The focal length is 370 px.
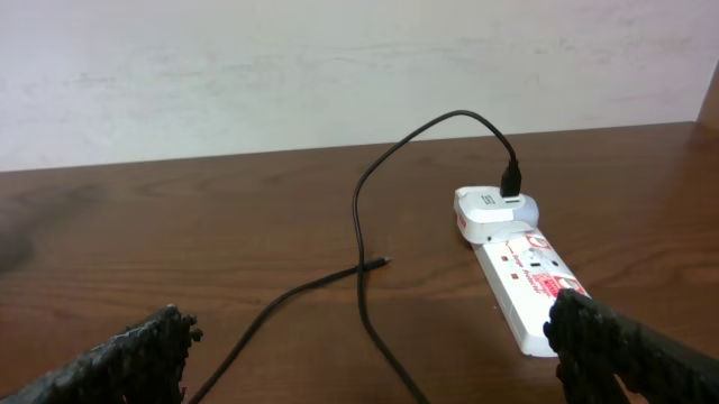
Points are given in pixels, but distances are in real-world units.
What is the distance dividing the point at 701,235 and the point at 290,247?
0.41 metres

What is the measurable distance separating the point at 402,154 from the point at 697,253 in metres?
0.36

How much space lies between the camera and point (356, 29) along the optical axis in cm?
52.6

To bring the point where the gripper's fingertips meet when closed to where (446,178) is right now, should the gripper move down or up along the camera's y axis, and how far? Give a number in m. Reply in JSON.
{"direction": "up", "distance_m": 0.064}

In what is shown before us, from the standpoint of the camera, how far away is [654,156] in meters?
0.50

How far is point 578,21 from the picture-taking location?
20.42 inches

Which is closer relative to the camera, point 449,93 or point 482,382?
point 482,382

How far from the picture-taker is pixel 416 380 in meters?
0.25

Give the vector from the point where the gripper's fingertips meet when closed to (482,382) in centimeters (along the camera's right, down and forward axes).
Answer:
(8.6, 8.9, 15.1)

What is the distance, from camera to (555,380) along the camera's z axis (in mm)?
242

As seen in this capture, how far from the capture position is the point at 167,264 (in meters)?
0.39

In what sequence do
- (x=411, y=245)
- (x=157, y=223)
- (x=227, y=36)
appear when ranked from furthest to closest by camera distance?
(x=227, y=36) → (x=157, y=223) → (x=411, y=245)

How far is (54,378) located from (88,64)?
644mm

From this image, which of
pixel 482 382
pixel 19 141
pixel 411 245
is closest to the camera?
pixel 482 382

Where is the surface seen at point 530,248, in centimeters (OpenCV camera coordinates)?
(15.4, 4.2, 31.9)

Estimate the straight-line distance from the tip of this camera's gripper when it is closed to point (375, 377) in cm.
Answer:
18.5

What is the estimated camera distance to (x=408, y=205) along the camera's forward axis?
44.2 centimetres

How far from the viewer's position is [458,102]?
1.894 ft

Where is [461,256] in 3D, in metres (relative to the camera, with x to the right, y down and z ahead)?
(0.103, 0.055, 0.357)

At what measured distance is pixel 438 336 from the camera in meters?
0.28

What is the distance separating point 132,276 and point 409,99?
44.5cm

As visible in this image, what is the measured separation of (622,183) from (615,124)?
20.0cm

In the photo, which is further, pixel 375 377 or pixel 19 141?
pixel 19 141

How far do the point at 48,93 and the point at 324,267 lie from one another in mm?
551

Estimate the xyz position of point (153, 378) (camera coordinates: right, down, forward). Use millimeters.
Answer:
(-46, 40, 82)

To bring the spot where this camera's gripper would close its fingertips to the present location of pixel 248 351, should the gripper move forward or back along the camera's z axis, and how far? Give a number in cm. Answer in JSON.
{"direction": "forward", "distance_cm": 18.9}

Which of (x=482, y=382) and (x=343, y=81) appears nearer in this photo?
(x=482, y=382)
